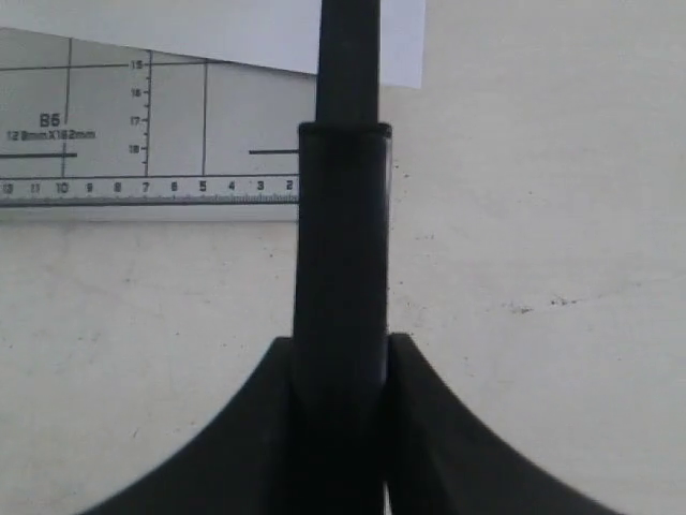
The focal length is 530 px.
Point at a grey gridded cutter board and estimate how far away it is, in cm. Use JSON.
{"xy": [118, 133], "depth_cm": 18.4}
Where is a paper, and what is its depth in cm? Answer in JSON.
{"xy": [263, 32], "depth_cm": 18.2}
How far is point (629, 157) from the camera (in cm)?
20.3
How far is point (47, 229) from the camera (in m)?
0.22
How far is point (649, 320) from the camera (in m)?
0.20
